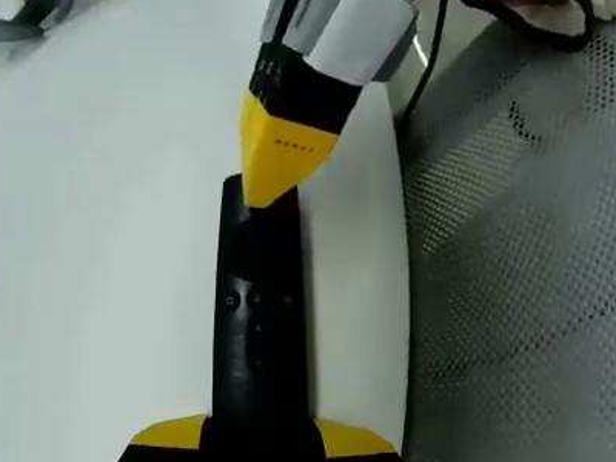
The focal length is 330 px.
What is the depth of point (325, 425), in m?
0.097
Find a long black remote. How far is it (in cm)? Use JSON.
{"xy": [261, 430], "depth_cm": 10.3}
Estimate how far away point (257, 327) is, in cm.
11.7
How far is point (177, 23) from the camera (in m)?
0.271
